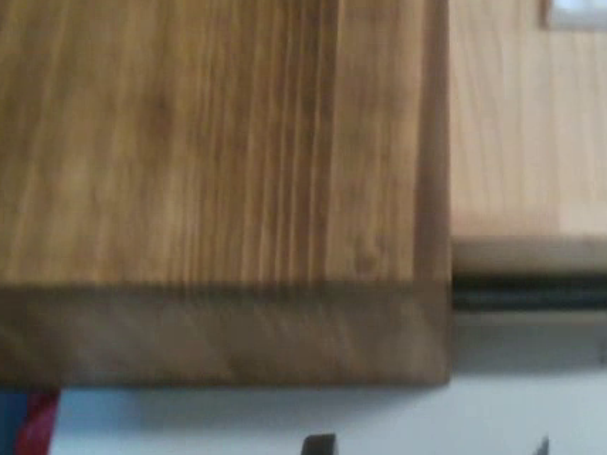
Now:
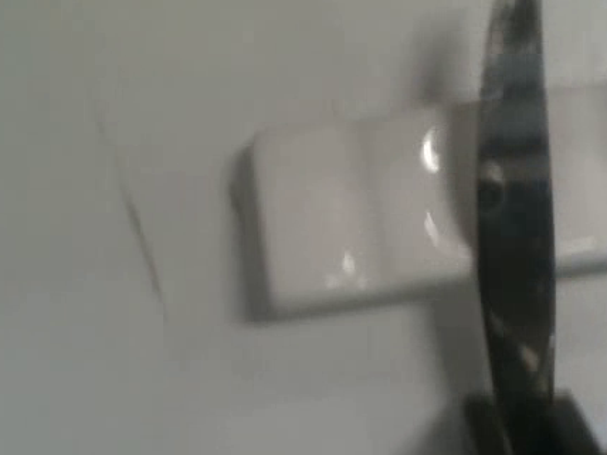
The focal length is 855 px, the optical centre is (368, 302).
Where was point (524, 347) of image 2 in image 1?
out of view
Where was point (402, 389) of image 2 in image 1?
out of view
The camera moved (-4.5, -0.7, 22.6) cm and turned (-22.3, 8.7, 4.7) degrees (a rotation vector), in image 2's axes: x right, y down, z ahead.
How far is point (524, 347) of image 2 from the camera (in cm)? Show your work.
In image 1: out of view, so can't triangulate
Depth by eye ≈ 17.8 cm
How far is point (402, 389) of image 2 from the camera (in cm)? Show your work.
In image 1: out of view, so can't triangulate
Depth by eye ≈ 20.9 cm
